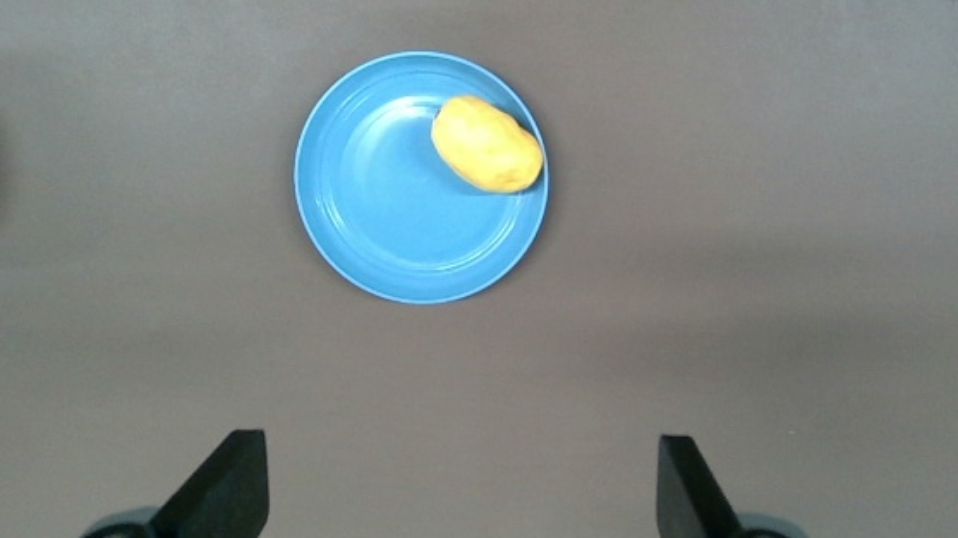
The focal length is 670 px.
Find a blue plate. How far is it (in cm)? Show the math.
Location: (399, 224)
Edges: (420, 52), (420, 303)
Apparent span = 303 - 52 = 251 px
Actual span ≈ 20.0 cm
Distance = focal length * actual span / apparent span = 670 * 20.0 / 251 = 53.4 cm
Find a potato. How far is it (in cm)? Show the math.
Location: (479, 141)
Edges: (438, 115), (534, 179)
Apparent span = sqrt((534 - 438)^2 + (179 - 115)^2) = 115 px
Actual span ≈ 8.6 cm
Distance = focal length * actual span / apparent span = 670 * 8.6 / 115 = 50.1 cm
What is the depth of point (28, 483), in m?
0.57
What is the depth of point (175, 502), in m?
0.12
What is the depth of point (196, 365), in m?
0.56
